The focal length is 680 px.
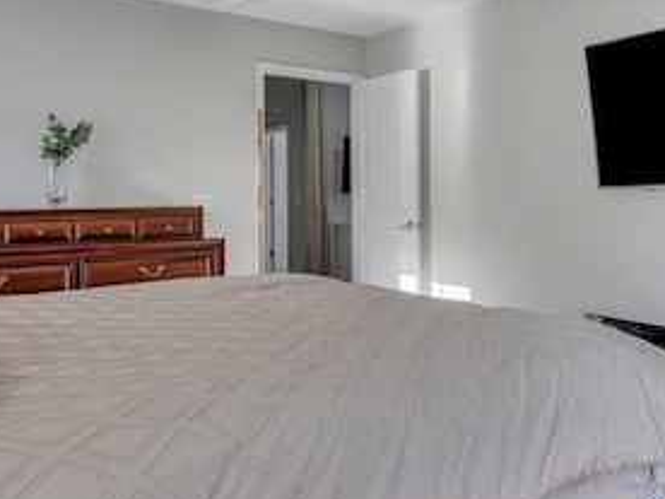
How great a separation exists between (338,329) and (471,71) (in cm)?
327

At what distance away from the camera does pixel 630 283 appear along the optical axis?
3.59 metres

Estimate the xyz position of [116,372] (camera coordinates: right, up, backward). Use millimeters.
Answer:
(-397, -232, -1453)

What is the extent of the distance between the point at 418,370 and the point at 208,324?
732 mm

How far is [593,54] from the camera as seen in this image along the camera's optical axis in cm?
357

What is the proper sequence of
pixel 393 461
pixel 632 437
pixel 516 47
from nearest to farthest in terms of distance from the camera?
pixel 393 461, pixel 632 437, pixel 516 47

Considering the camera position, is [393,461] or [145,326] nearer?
[393,461]

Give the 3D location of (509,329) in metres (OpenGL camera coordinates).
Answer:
(0.45, -0.20, -1.67)

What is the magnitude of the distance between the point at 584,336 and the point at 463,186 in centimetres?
317

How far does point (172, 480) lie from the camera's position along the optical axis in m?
1.04

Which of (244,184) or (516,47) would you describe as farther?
(244,184)

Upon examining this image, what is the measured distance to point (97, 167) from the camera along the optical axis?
179 inches

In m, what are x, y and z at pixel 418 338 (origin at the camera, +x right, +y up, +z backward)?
(0.21, -0.21, -1.62)

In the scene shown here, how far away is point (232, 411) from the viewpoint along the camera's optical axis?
1.18 m

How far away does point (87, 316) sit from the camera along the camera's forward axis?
213 cm

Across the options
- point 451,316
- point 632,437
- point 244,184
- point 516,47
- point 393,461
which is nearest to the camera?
point 393,461

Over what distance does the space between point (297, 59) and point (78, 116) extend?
160cm

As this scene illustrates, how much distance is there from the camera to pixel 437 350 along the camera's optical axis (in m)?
1.52

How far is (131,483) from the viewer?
103cm

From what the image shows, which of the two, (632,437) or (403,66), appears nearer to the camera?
(632,437)

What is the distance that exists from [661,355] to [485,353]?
1.80 ft

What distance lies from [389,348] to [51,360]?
0.71 meters

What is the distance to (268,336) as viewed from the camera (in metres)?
1.73
